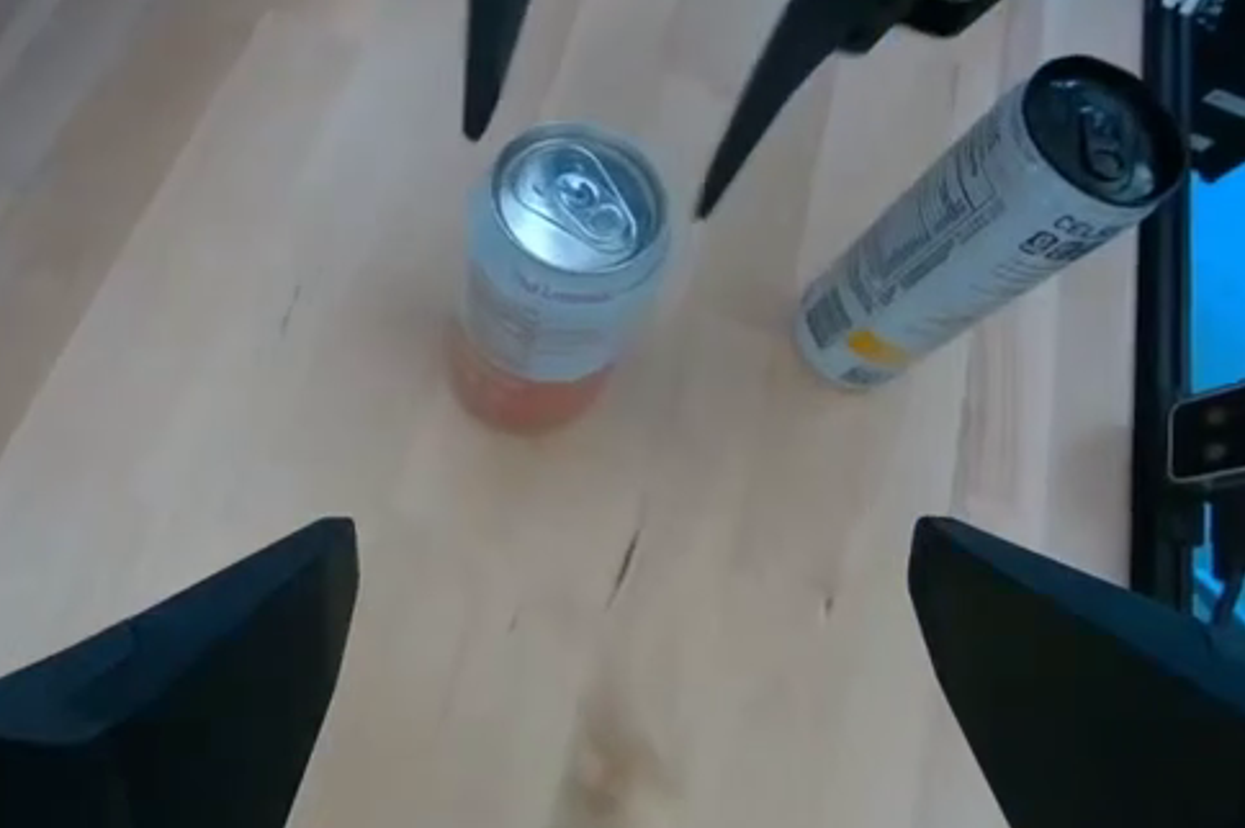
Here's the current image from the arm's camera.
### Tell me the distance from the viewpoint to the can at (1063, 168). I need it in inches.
9.6

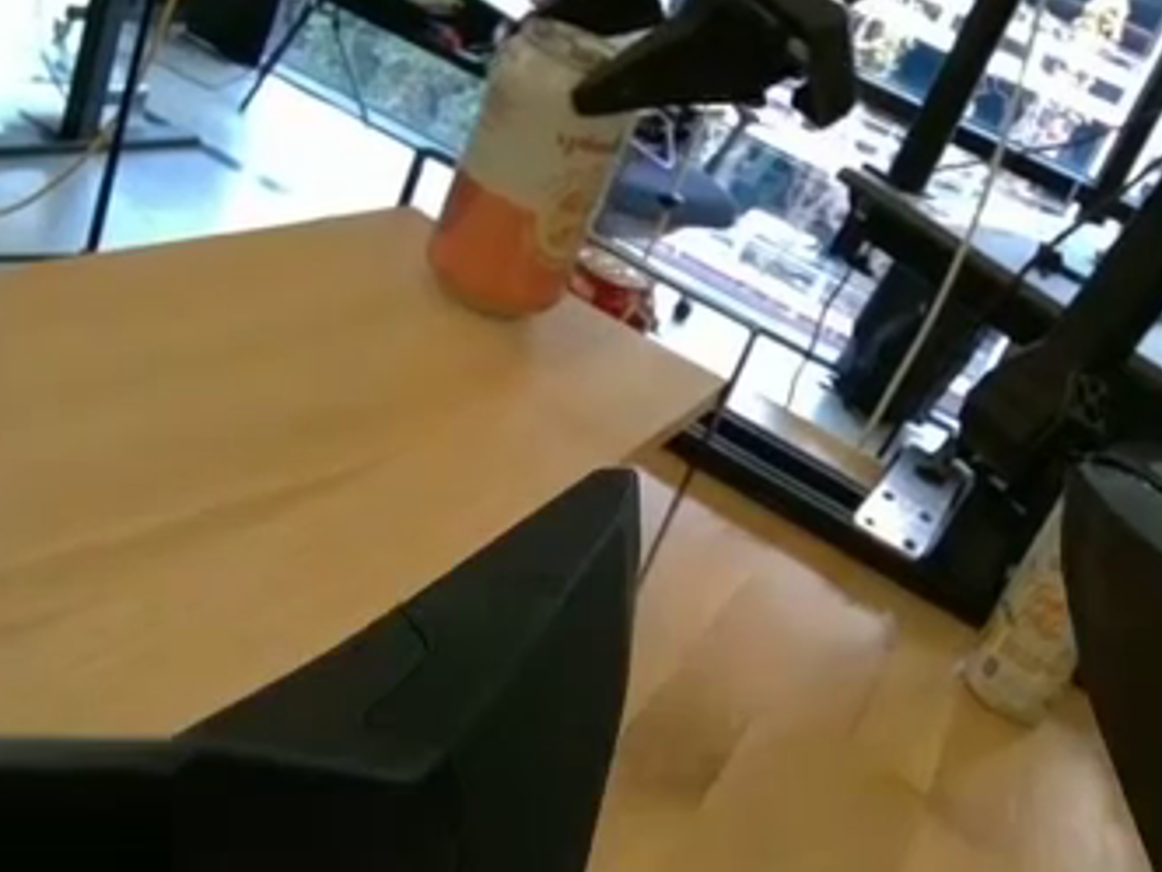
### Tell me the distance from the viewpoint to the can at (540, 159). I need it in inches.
18.5

